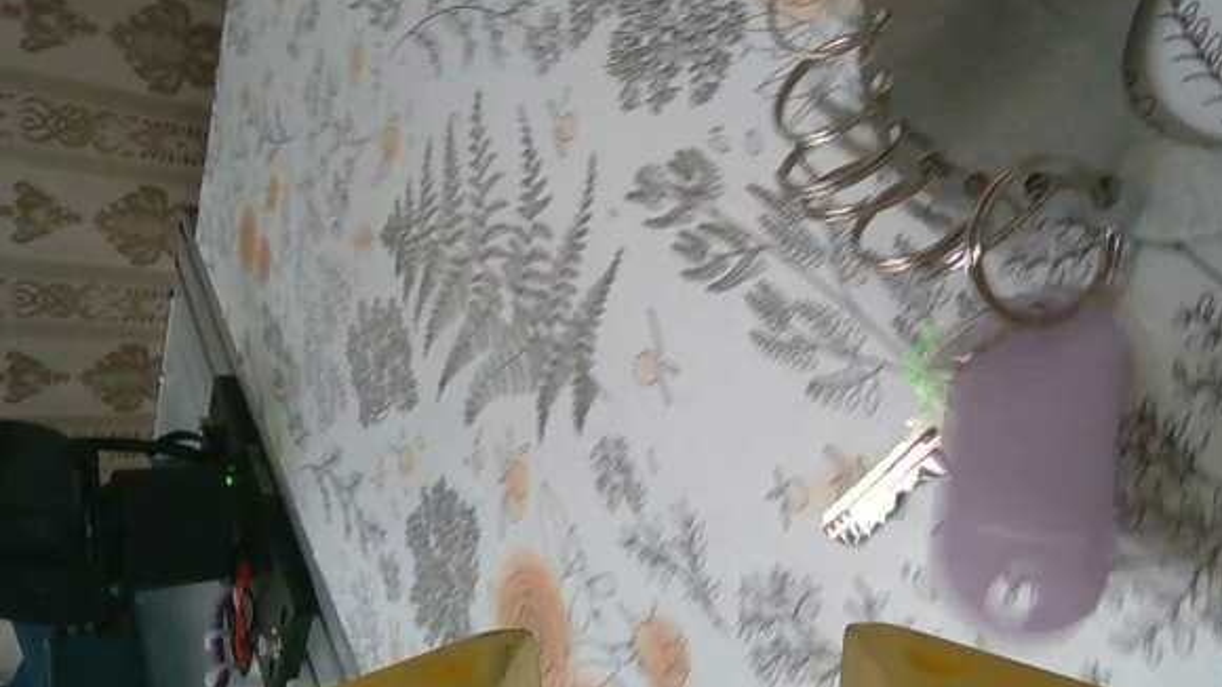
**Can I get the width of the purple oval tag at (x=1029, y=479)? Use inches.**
1.0 inches

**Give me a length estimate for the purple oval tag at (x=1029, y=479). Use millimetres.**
46 millimetres end to end.

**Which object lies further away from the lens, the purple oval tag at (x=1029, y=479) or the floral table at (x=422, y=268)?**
The floral table sits farther back.

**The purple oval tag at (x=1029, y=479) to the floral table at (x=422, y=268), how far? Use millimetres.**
Looks like 227 millimetres.

